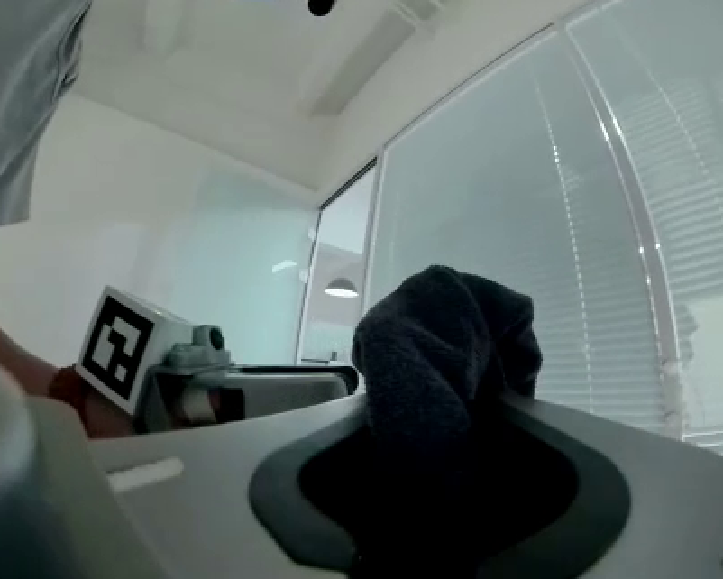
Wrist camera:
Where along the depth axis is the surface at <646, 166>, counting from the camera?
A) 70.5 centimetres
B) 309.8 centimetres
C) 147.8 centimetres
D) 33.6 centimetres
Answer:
D)
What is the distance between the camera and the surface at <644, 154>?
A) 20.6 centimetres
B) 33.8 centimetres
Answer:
B)
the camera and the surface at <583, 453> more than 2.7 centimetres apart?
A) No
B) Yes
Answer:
B)
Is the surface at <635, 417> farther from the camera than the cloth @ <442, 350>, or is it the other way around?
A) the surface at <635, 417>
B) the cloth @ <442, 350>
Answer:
A)
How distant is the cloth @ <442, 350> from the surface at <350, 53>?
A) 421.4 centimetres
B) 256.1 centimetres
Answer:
B)
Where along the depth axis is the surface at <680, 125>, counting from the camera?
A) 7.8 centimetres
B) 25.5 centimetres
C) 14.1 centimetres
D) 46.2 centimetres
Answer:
B)
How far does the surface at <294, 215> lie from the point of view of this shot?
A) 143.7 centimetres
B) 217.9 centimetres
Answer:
B)
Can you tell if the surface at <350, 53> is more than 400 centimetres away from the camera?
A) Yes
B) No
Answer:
B)
